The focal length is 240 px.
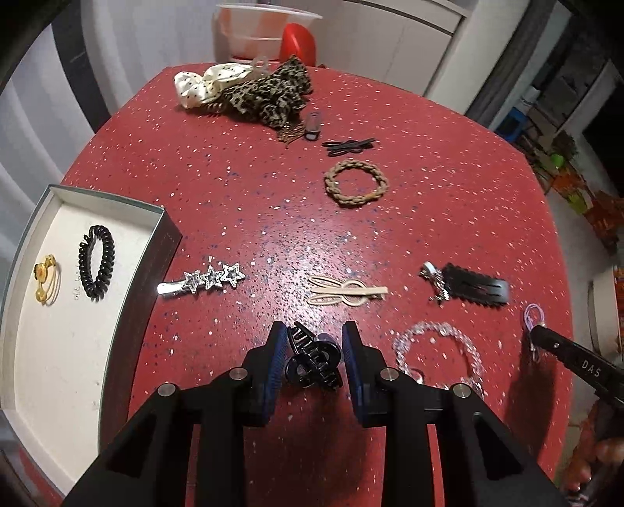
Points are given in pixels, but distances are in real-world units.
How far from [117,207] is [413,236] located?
0.251 metres

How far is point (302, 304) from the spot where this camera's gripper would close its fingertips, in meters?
0.032

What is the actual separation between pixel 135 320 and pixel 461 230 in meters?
0.285

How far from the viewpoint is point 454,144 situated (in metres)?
0.267

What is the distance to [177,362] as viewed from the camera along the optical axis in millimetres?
133

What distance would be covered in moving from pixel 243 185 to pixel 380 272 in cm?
13.3

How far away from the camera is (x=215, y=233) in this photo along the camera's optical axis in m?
0.171

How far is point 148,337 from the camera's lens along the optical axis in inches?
5.33

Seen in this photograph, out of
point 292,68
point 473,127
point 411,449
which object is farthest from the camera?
point 473,127

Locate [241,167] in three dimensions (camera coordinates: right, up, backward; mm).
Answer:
(-66, 89, -197)

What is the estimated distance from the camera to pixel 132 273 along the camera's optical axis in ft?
0.480

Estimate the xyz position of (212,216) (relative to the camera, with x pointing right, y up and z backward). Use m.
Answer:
(-0.080, 0.039, -0.175)

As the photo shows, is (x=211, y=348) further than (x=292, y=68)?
No

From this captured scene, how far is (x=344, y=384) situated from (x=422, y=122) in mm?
342

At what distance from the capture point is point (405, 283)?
0.576ft

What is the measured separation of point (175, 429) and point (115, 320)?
136mm

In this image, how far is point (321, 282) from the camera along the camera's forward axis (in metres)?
0.167

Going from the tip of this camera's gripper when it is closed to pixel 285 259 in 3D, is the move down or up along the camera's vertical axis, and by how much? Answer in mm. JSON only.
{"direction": "up", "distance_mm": 39}

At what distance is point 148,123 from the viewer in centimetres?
21.4

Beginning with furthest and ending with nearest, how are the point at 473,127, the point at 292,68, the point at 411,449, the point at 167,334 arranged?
1. the point at 473,127
2. the point at 292,68
3. the point at 167,334
4. the point at 411,449

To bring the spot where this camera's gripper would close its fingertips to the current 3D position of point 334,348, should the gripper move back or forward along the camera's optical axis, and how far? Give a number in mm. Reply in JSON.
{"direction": "back", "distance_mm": 19}

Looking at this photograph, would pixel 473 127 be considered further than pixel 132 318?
Yes

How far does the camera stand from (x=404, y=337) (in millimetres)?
159

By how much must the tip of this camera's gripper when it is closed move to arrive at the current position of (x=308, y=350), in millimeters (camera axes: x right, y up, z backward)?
(-2, -4, 23)

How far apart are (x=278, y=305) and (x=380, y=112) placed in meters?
0.280

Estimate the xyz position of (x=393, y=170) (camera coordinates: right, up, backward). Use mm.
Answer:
(80, 96, -220)

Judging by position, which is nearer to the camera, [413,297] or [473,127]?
[413,297]
